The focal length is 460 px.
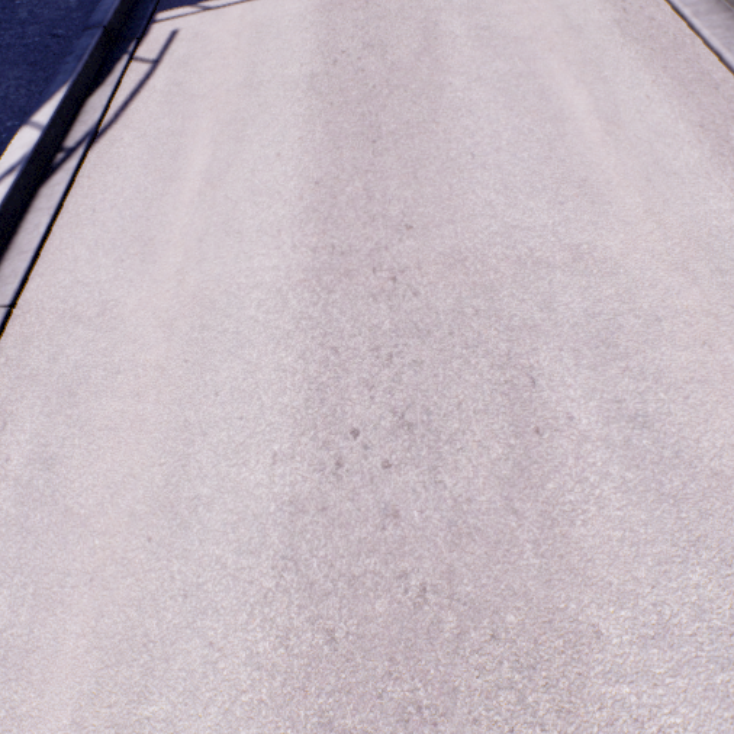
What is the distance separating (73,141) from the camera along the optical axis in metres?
5.14

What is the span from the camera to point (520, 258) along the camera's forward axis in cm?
355

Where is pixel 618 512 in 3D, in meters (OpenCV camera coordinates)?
(1.32, 0.77, 2.55)

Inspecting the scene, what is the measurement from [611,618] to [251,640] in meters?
1.78

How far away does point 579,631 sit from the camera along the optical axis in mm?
2288

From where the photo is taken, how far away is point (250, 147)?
4.76 meters

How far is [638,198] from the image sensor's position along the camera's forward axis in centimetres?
374

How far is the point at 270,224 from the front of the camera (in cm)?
408

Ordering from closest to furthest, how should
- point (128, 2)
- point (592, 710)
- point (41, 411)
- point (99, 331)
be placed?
1. point (592, 710)
2. point (41, 411)
3. point (99, 331)
4. point (128, 2)

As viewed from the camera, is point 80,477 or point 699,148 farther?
point 699,148

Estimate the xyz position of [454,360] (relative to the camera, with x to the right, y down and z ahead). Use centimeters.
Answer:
(57, -5, 314)

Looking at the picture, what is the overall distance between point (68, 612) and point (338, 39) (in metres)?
6.51

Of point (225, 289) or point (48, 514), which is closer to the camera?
point (48, 514)

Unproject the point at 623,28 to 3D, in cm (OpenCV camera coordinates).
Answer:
(269, -360, 507)

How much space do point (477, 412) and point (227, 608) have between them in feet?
5.98

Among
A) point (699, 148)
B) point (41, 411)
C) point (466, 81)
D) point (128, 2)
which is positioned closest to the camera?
point (41, 411)

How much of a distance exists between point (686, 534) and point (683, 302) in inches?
60.6

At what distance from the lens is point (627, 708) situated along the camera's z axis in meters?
2.13

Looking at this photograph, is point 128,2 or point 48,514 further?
point 128,2

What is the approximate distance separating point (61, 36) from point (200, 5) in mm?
2540

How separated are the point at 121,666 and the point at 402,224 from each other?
353cm

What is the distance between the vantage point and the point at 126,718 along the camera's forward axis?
2255 mm

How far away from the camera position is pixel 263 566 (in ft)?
8.44
